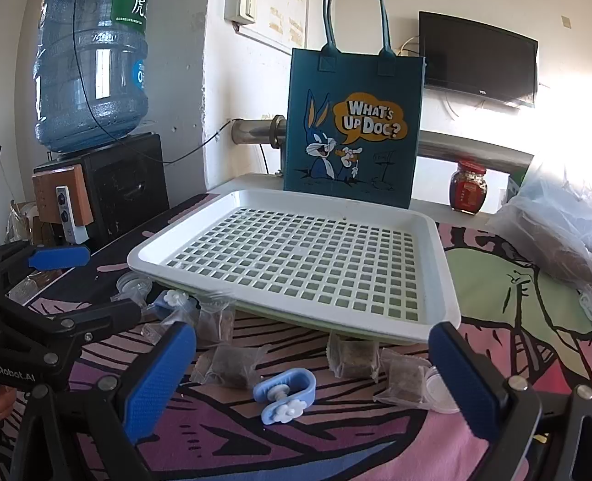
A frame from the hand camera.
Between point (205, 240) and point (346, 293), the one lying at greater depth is point (205, 240).
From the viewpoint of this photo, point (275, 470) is 0.12 meters away.
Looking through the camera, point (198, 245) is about 0.33 meters away.
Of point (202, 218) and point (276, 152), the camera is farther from point (276, 152).
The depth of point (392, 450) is 0.13 meters.
